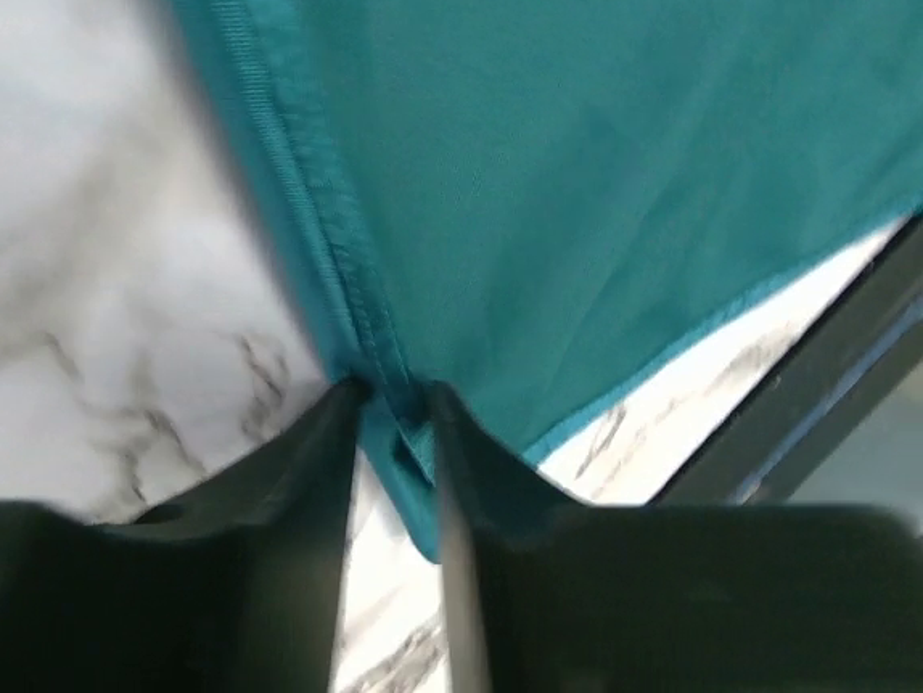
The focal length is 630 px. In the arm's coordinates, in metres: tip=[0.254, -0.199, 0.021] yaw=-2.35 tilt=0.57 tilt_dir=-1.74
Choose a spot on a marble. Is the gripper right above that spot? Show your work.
Marble: pixel (98, 340)
Going straight down, the gripper lands at: (385, 394)
Gap right in the picture ≈ -0.056 m
Gap up in the picture ≈ 0.029 m
Picture right, in the arm's axes = (cos(yaw), sin(yaw)) = (cos(-2.35), sin(-2.35)) = (-0.703, -0.711)
Picture up, in the arm's axes = (-sin(yaw), cos(yaw)) = (0.711, -0.703)
Move = gap right * picture right + gap up * picture up = -0.056 * (-0.703, -0.711) + 0.029 * (0.711, -0.703) = (0.060, 0.019) m
Goal = tip + move = (0.254, -0.199) + (0.060, 0.019) = (0.314, -0.180) m
Length of the move = sqrt(0.060^2 + 0.019^2) = 0.063 m
Lined up (within 0.02 m)? 0.063 >= 0.02, so no
